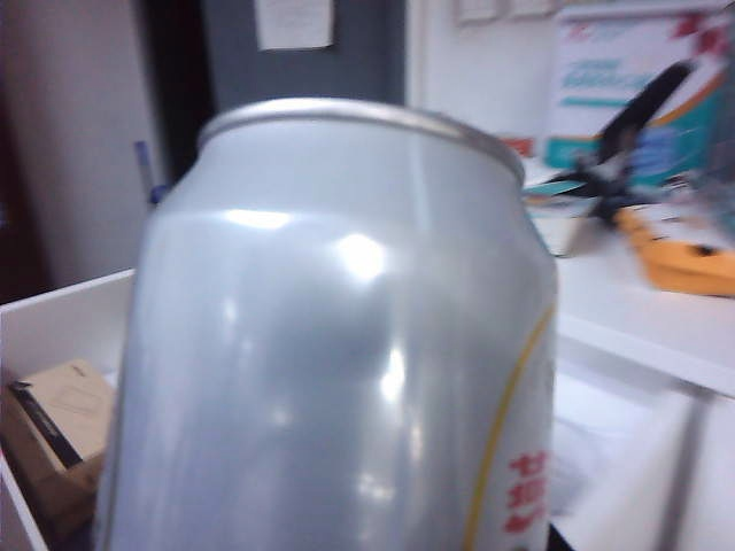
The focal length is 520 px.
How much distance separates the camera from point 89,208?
202.8 centimetres

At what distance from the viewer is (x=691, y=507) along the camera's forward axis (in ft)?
1.203

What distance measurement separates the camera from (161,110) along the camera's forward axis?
1552mm

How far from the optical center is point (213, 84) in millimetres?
1517

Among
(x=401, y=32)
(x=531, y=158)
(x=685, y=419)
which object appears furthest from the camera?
(x=401, y=32)

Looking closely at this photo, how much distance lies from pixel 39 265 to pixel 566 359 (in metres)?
2.036

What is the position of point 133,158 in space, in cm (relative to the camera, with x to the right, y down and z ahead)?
(-95.8, -45.8, 209.3)

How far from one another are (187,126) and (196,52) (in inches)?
8.52

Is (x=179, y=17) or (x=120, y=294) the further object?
(x=179, y=17)

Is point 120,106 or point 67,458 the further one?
point 120,106

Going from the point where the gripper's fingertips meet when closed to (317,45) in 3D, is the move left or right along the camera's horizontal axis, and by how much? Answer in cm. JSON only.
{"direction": "left", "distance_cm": 12.3}

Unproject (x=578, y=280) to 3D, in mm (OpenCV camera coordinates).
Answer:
(179, 6, 458)

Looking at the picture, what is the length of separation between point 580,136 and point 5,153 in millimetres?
1828

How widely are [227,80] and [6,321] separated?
3.643ft

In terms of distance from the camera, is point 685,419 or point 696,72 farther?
point 696,72

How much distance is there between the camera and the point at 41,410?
44.9 cm

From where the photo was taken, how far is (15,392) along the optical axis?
0.476 m

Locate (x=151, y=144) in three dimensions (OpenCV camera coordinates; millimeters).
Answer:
(-890, -518, 2093)

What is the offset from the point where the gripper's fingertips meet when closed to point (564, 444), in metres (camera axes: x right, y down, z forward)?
(0.166, 0.104, 0.337)

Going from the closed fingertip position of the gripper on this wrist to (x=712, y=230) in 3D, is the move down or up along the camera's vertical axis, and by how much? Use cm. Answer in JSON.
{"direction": "up", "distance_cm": 7.5}

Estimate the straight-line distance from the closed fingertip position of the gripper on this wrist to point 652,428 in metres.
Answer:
0.337

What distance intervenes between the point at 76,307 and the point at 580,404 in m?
0.515

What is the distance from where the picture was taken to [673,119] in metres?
0.721

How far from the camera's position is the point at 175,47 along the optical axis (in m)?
1.505

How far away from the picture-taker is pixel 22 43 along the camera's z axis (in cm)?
173.0

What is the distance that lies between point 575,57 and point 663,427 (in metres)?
0.622

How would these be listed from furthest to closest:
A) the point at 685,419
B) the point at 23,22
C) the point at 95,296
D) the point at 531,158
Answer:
the point at 23,22 → the point at 531,158 → the point at 95,296 → the point at 685,419
